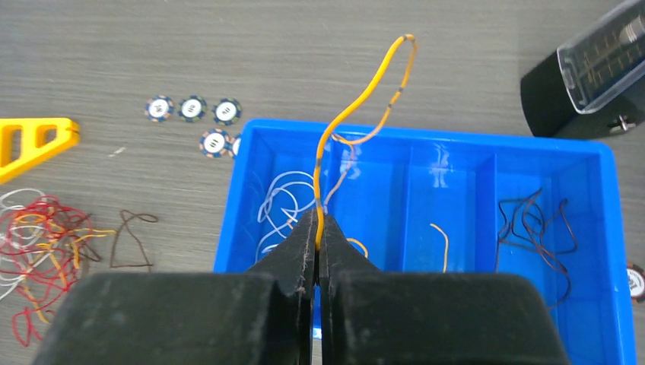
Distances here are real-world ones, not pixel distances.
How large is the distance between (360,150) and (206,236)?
0.213m

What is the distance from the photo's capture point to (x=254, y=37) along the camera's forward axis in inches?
18.64

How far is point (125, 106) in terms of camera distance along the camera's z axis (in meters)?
0.467

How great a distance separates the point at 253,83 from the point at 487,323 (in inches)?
18.18

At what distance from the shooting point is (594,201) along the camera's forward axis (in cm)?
29.4

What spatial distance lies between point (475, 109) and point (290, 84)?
0.240 m

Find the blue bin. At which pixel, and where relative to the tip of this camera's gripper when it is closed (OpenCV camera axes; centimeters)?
[471,137], offset (14.2, -6.0, 15.9)

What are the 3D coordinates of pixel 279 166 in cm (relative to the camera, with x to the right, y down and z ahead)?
(-5.5, -2.2, 40.8)

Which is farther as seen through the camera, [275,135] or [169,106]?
[169,106]

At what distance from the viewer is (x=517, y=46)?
0.422 meters

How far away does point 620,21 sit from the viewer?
28.2 centimetres

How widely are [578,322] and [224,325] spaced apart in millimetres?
379

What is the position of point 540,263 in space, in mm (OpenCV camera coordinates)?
(229, 85, 346)

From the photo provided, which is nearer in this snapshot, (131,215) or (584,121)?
(584,121)

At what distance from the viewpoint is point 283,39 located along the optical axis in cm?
46.7

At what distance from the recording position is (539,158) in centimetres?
32.1

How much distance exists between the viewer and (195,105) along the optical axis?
45.2 cm

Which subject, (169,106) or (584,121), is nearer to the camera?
(584,121)
